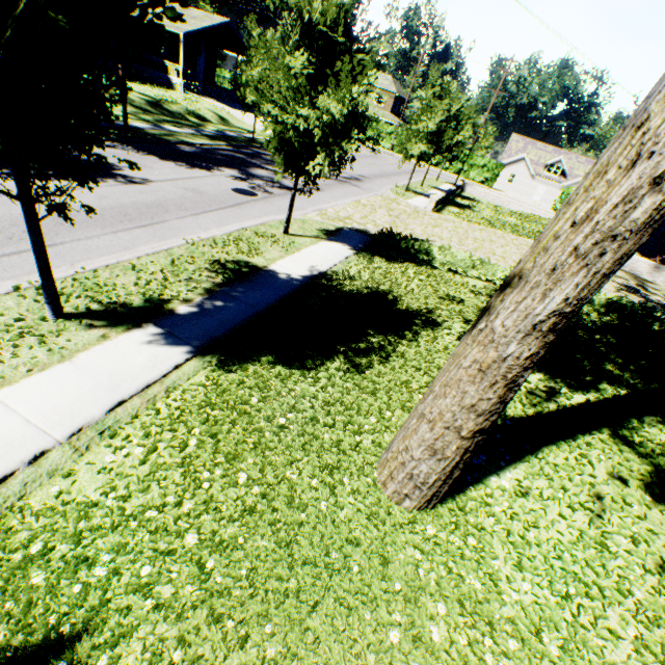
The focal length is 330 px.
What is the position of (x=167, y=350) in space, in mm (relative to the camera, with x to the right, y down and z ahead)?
(-2672, 295, 5395)

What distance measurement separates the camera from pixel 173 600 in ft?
9.37

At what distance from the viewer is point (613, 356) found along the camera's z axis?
7.88 metres

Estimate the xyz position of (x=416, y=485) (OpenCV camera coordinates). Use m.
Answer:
(0.94, 1.73, 3.75)

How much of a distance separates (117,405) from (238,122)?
32.2 m

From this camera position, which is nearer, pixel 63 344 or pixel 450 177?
pixel 63 344

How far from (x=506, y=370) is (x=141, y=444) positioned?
4102 mm

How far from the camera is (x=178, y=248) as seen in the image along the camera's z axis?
819 centimetres

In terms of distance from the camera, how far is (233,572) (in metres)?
3.11

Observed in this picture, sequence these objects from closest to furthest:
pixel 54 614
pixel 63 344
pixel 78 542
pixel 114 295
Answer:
1. pixel 54 614
2. pixel 78 542
3. pixel 63 344
4. pixel 114 295

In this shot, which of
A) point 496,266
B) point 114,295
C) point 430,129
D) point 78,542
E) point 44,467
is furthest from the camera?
point 430,129

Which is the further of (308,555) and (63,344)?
(63,344)

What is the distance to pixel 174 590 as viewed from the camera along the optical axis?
296 cm

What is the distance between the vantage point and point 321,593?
3.14 metres

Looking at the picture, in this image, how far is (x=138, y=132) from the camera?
54.6 feet

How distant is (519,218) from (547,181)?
3682cm

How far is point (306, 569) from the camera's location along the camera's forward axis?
3.24 m

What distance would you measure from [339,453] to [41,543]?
311 centimetres

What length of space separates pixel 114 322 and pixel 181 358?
1.37 meters

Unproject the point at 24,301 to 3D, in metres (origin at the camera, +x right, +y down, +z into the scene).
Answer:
(-4.98, -0.50, 5.38)

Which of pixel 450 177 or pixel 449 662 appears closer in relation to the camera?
pixel 449 662

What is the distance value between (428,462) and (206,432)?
9.09 feet

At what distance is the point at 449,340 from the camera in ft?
25.0
